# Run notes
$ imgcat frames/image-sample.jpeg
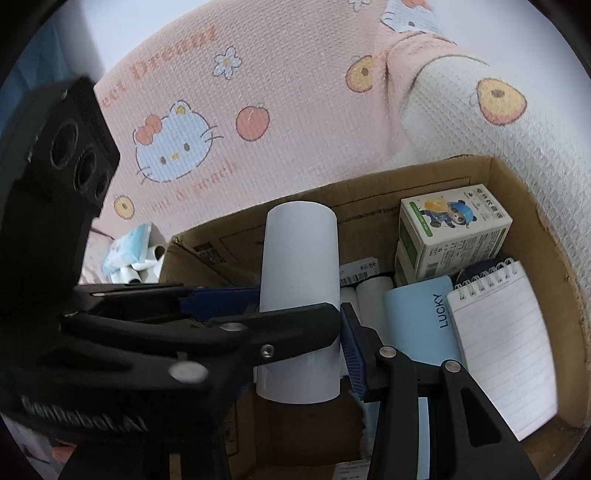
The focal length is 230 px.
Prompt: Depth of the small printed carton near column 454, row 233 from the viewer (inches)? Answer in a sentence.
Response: Looking through the camera, the small printed carton near column 454, row 233 is about 4.7 in away.

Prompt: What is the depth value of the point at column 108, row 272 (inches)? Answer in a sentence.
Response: Measured from the camera, the point at column 108, row 272 is 17.4 in away.

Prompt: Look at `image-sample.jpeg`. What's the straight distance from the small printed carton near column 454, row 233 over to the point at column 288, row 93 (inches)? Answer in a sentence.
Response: A straight line from the small printed carton near column 454, row 233 to the point at column 288, row 93 would be 13.7 in long.

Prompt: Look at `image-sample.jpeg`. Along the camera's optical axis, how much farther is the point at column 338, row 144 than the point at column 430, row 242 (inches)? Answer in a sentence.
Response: The point at column 338, row 144 is more remote from the camera than the point at column 430, row 242 by 9.6 in.

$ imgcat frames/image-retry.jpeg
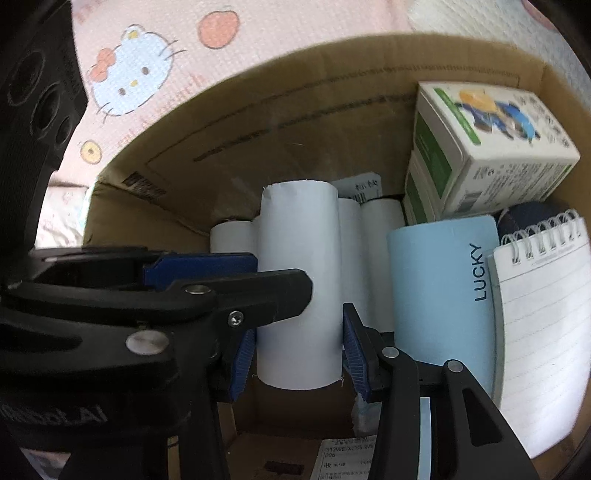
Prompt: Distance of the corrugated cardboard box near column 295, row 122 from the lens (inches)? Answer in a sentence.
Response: The distance from the camera to the corrugated cardboard box near column 295, row 122 is 4.8 in.

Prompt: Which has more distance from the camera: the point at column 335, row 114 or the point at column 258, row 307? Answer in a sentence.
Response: Comparing the point at column 258, row 307 with the point at column 335, row 114, the object at greater depth is the point at column 335, row 114.

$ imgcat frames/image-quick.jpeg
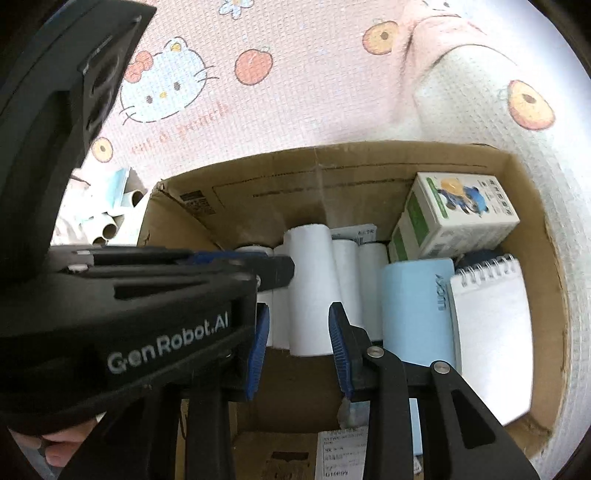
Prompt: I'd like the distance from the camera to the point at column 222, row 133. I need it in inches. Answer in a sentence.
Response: The point at column 222, row 133 appears at a camera distance of 15.1 in.

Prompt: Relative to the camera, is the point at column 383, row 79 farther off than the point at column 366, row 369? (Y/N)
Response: Y

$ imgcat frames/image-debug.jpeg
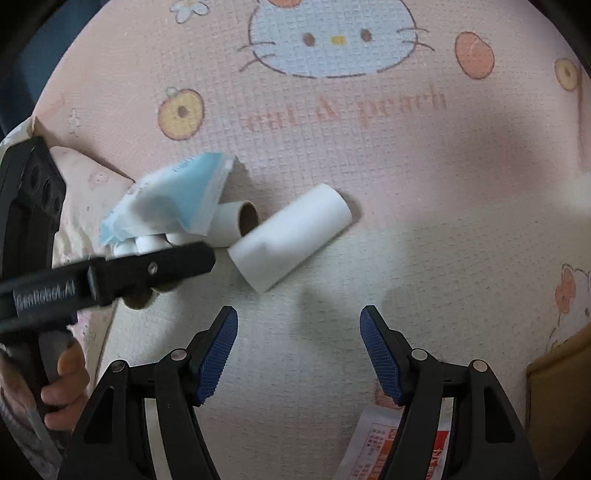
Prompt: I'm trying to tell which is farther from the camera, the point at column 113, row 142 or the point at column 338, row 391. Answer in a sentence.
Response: Of the point at column 113, row 142 and the point at column 338, row 391, the camera is farther from the point at column 113, row 142.

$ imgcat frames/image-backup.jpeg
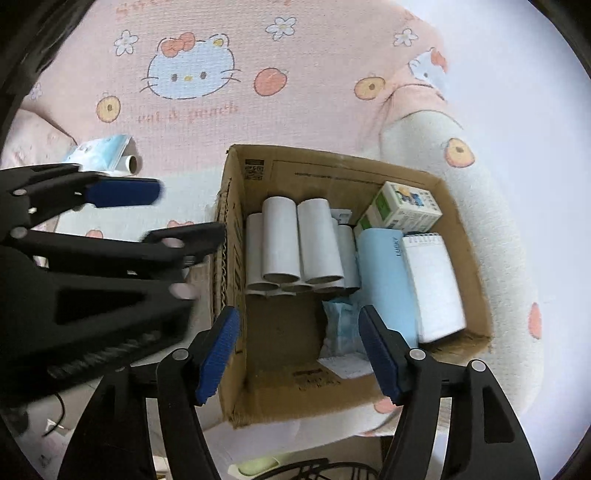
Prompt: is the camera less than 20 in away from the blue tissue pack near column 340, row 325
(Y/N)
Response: Y

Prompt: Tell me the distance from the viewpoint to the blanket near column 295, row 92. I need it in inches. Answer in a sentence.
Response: Along the camera's viewing axis, the blanket near column 295, row 92 is 15.7 in out.

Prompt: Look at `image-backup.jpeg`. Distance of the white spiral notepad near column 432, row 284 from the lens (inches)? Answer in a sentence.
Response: Seen from the camera, the white spiral notepad near column 432, row 284 lies at a depth of 9.1 in.

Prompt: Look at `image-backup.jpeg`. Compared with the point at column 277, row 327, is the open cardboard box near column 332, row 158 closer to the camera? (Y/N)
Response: Y

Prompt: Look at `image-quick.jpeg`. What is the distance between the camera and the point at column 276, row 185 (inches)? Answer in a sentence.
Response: Along the camera's viewing axis, the point at column 276, row 185 is 7.4 in out.

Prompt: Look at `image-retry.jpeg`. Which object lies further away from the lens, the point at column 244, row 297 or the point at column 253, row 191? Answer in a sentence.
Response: Comparing how far the point at column 244, row 297 and the point at column 253, row 191 are from the camera, the farther is the point at column 253, row 191.

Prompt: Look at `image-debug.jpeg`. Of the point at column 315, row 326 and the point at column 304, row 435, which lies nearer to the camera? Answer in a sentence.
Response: Of the point at column 315, row 326 and the point at column 304, row 435, the shallower in depth is the point at column 304, row 435.

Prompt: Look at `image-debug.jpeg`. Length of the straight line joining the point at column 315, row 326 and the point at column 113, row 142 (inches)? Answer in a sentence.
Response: As the crow flies, the point at column 315, row 326 to the point at column 113, row 142 is 14.6 in.

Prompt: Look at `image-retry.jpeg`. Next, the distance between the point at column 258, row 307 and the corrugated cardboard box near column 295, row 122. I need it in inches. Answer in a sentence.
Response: The direct distance between the point at column 258, row 307 and the corrugated cardboard box near column 295, row 122 works out to 4.2 in.

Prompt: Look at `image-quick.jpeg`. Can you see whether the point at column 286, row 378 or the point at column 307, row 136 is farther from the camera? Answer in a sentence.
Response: From the camera's viewpoint, the farther of the point at column 286, row 378 and the point at column 307, row 136 is the point at column 307, row 136.

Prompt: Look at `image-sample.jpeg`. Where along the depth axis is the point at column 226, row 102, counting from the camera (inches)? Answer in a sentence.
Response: The point at column 226, row 102 lies at roughly 13.3 in from the camera.

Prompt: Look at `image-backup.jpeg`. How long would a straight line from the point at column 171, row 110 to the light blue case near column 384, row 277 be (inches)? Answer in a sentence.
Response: The 3D distance between the point at column 171, row 110 and the light blue case near column 384, row 277 comes to 20.2 in.

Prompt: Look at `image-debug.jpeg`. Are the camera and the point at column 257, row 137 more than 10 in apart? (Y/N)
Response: N

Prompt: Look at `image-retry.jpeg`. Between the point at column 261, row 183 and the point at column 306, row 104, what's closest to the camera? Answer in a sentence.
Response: Comparing how far the point at column 261, row 183 and the point at column 306, row 104 are from the camera, the nearer is the point at column 306, row 104.

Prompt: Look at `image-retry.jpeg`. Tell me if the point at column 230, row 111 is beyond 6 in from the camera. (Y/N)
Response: N

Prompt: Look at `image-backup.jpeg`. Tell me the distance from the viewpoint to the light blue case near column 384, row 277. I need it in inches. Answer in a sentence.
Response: Relative to the camera, the light blue case near column 384, row 277 sits at a depth of 9.7 in.

